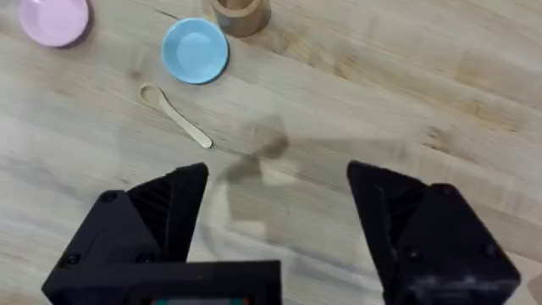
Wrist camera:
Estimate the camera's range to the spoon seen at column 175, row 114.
around 38.1 cm
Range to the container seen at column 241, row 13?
around 32.8 cm
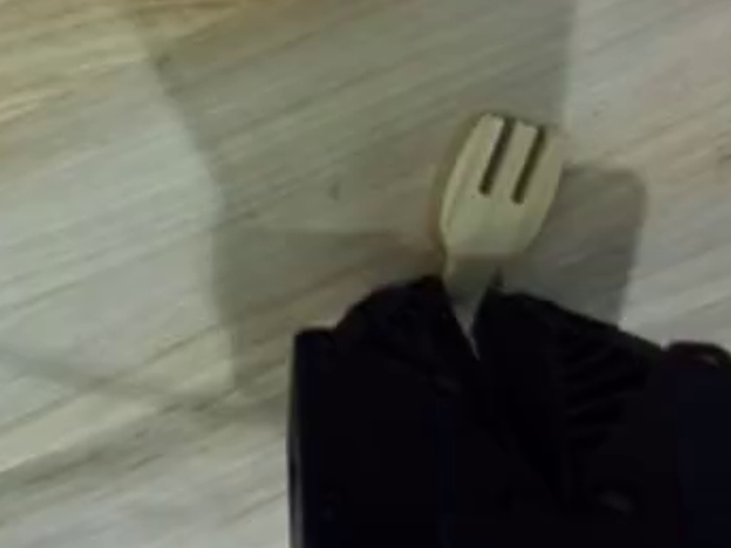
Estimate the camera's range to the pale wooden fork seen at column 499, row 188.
around 20.6 cm
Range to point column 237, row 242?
around 19.9 cm
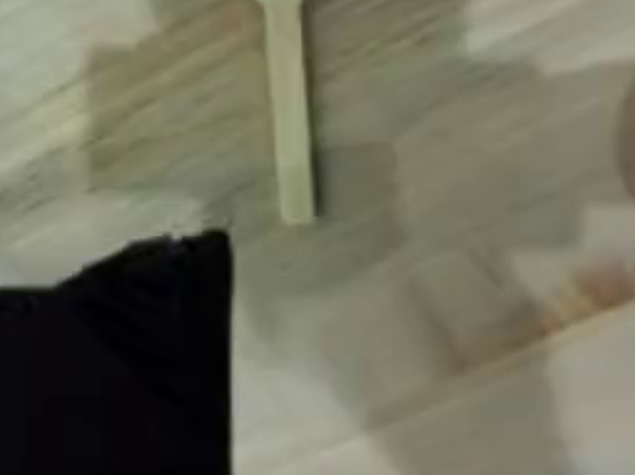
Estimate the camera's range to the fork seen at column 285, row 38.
around 28.7 cm
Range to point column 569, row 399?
around 34.4 cm
